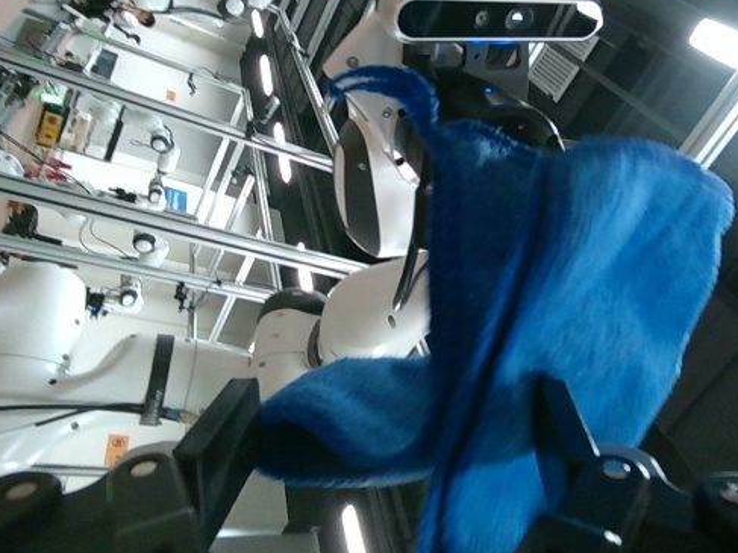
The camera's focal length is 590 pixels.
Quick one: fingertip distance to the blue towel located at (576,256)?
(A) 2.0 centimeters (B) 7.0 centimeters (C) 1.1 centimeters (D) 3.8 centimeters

B

